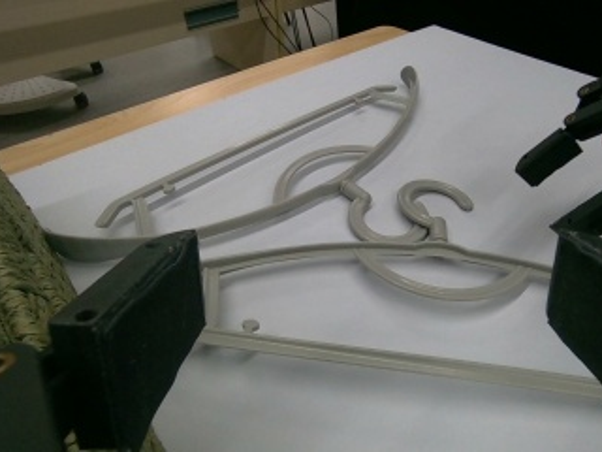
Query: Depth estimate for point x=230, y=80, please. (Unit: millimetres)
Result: roughly 567mm
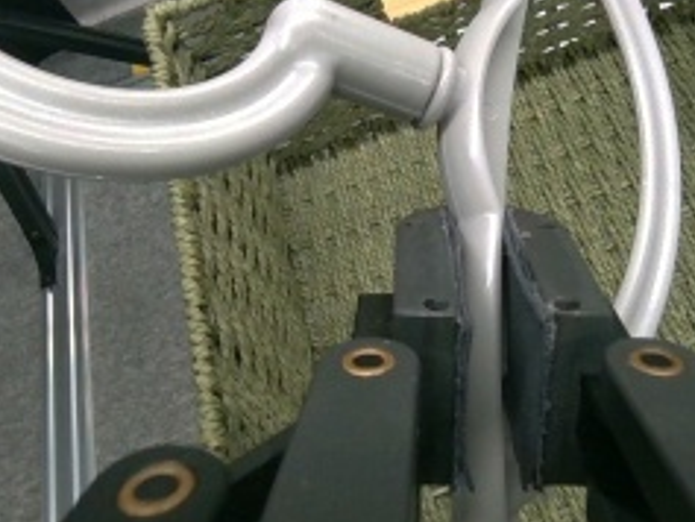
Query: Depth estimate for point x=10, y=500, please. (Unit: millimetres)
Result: roughly 1048mm
